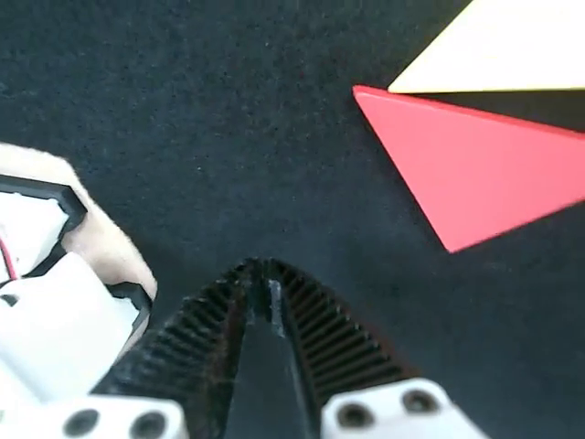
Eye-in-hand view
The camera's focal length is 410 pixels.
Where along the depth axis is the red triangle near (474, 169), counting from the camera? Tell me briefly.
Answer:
That's 0.148 m.
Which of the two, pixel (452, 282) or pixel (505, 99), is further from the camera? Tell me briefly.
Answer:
Pixel (452, 282) is more distant.
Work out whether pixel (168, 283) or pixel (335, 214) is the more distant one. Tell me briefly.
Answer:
It's pixel (168, 283).
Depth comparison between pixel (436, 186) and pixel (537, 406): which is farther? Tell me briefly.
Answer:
My answer is pixel (537, 406).
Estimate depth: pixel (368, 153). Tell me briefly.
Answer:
Roughly 0.153 m from the viewpoint.
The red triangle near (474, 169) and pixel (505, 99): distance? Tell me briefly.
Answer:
Around 0.025 m.
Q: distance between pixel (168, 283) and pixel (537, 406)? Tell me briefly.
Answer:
I get 0.193 m.
